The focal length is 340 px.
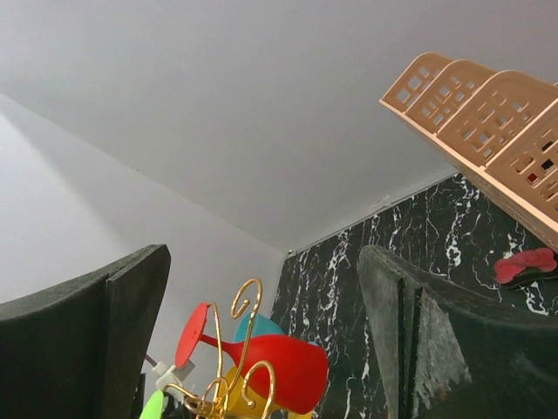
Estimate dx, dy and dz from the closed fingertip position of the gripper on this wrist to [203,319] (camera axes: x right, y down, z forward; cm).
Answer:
(-7.6, 10.1, 22.8)

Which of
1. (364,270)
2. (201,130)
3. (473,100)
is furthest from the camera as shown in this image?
(201,130)

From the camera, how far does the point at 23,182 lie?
77.9cm

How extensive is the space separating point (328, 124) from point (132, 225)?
21.93 inches

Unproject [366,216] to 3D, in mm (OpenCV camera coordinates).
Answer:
(212, 8, 836)

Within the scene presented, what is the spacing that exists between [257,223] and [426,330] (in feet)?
3.09

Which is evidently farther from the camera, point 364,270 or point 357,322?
point 357,322

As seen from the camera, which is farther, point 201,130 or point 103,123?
point 103,123

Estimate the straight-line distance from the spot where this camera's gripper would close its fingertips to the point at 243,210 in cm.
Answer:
84.7

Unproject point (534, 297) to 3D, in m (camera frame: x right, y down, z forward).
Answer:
(0.326, 0.108, 0.435)

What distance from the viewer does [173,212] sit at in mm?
963

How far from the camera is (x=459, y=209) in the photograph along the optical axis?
2.006ft

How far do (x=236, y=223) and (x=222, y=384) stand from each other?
732 millimetres

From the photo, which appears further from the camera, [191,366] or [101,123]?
[101,123]

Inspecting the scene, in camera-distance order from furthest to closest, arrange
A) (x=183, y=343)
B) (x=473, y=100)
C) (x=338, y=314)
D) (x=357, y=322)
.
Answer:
(x=338, y=314)
(x=357, y=322)
(x=183, y=343)
(x=473, y=100)

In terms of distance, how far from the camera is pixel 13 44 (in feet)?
2.38

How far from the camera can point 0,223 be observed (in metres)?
0.73

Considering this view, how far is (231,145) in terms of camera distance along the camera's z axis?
804 mm

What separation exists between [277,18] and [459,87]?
329mm

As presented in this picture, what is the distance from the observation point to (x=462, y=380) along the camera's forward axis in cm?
6.9

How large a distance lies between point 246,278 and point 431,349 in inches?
37.57

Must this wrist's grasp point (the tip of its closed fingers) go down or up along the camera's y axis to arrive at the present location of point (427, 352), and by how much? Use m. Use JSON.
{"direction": "down", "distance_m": 0.018}

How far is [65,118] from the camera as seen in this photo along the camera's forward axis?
33.97 inches

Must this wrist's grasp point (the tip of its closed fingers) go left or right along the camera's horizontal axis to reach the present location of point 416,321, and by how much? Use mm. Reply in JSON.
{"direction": "right", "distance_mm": 44}

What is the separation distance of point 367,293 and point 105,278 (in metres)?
0.09

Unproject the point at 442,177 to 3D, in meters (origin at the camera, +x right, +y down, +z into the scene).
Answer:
(0.327, -0.070, 0.685)

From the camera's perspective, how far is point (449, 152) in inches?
11.52
